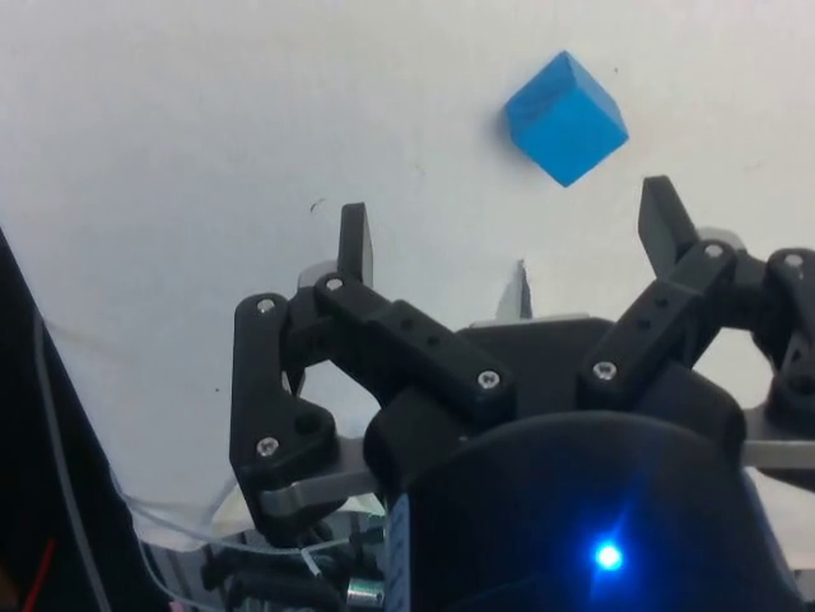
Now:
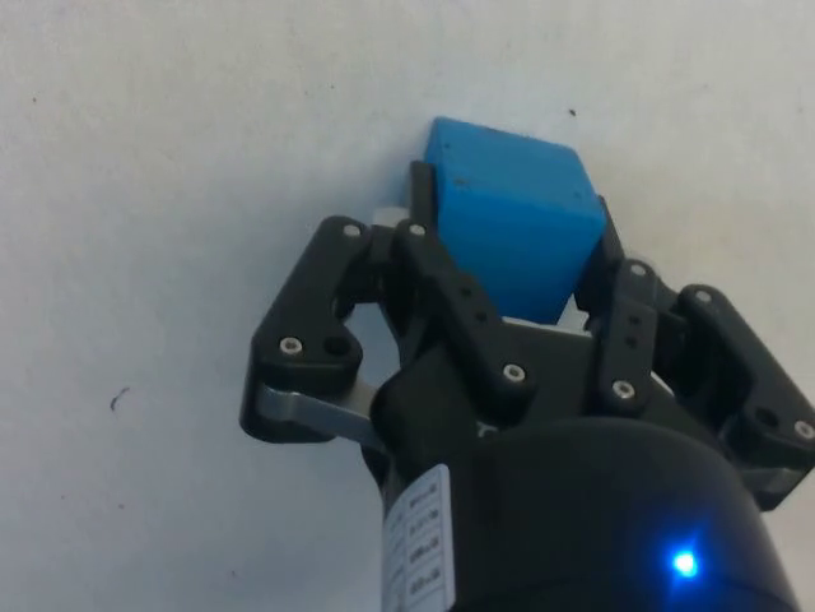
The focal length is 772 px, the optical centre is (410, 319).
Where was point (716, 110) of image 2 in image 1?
[690, 80]
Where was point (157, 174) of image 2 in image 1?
[384, 70]
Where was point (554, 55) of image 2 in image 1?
[612, 37]
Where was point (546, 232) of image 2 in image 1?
[599, 127]
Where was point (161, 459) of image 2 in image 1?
[327, 249]
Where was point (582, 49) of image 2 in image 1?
[627, 36]
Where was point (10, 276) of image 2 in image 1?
[282, 117]
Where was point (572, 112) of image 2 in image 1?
[615, 69]
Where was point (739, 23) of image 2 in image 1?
[709, 35]
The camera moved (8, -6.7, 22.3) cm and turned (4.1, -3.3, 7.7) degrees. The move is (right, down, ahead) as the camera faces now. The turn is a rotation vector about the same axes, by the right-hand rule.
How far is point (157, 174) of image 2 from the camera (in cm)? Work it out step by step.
Same point in image 1: (384, 70)
Lens distortion: small
Without the rotation = (384, 70) rotated by (-4.1, 3.3, -7.7) degrees = (400, 132)
Parallax in x = 400 - 157 = 243 px
Pixels from centre = 400 - 410 = -10 px
Depth = (focal length · move right - pixels from centre · move ahead) / parallax = (772 · 8 - (-10) · 22.3) / 243 = (6176 - (-223)) / 243 = 6399 / 243 = 26.3 cm
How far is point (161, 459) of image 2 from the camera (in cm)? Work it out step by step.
Same point in image 1: (327, 249)
Lens distortion: small
Without the rotation = (327, 249) rotated by (-4.1, 3.3, -7.7) degrees = (367, 313)
Parallax in x = 367 - 161 = 206 px
Pixels from centre = 367 - 410 = -43 px
Depth = (focal length · move right - pixels from centre · move ahead) / parallax = (772 · 8 - (-43) · 22.3) / 206 = (6176 - (-958.9)) / 206 = 7134.9 / 206 = 34.6 cm
